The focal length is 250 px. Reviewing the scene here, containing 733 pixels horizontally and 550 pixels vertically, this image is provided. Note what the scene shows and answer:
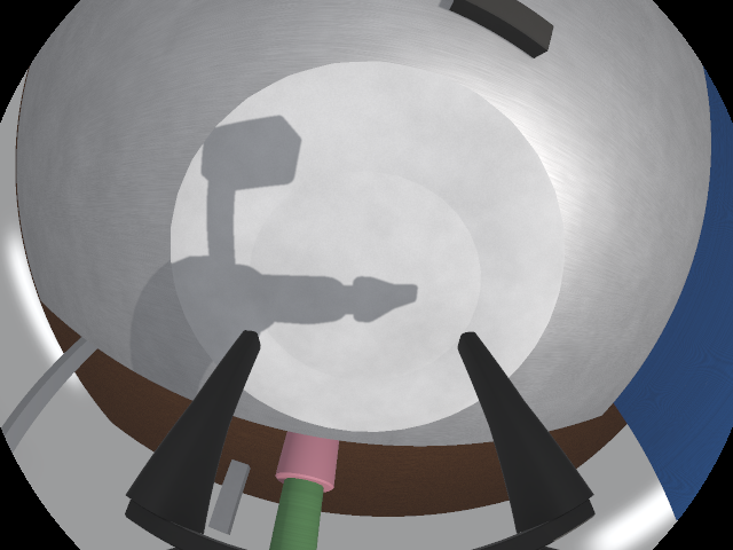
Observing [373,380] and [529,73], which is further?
[373,380]

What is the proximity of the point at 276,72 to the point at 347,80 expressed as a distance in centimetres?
4.8

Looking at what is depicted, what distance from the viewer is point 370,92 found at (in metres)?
0.09

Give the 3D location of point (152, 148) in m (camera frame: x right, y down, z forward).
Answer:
(-0.149, -0.088, 0.110)

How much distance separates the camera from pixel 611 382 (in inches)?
7.99

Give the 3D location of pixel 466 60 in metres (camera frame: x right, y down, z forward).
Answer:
(0.055, -0.117, 0.090)

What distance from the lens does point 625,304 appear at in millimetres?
150

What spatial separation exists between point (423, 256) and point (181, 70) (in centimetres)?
20.2

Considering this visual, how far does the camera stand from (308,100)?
92 millimetres

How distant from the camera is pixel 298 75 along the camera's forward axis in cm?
8.3

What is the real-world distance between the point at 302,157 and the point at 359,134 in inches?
1.18

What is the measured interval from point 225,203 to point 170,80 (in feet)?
0.36

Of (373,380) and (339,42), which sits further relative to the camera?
(373,380)

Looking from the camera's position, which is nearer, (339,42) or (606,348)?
(339,42)

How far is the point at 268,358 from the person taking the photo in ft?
0.54

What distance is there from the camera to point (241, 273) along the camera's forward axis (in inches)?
5.54

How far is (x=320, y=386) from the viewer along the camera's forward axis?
0.18m
